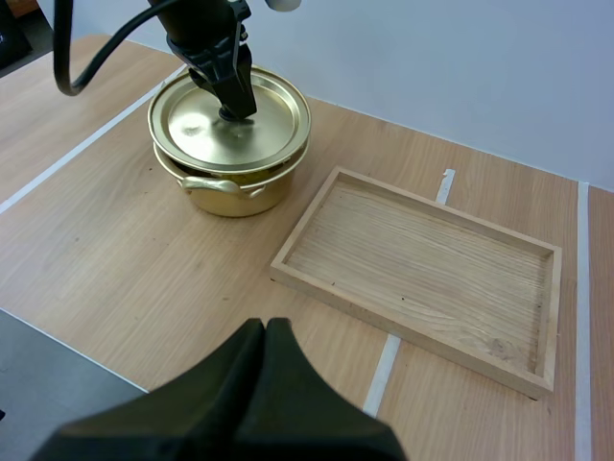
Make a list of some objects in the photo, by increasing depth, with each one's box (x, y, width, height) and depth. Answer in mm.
- gold pot: [149, 66, 162, 151]; 352 mm
- wooden tray: [271, 168, 290, 231]; 365 mm

